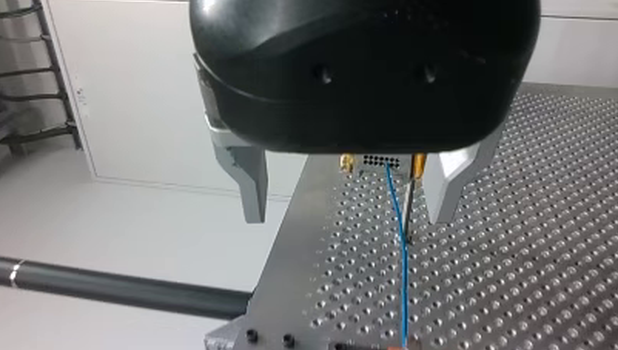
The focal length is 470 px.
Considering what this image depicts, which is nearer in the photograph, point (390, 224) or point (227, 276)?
point (390, 224)

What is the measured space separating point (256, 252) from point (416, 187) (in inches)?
39.63

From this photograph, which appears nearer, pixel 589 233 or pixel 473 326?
pixel 473 326

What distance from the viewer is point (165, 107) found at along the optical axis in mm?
1598

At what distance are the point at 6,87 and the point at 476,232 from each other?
2.013m

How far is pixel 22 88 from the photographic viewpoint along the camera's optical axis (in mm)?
1930

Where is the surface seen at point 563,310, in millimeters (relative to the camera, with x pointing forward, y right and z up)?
(410, 223, -119)

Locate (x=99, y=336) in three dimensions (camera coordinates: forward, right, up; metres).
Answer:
(1.241, -0.554, -0.428)

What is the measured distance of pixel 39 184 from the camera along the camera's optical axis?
183.6 centimetres

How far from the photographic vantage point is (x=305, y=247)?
478 mm

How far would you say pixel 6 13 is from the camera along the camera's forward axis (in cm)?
174.8

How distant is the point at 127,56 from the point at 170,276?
28.31 inches

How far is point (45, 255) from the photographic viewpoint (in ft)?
4.904

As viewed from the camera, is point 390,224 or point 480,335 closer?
point 480,335

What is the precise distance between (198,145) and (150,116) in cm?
18.9

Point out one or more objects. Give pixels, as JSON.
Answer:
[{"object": "blue cable", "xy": [404, 287]}]

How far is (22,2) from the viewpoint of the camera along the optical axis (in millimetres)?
1742

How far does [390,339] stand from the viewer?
1.250ft
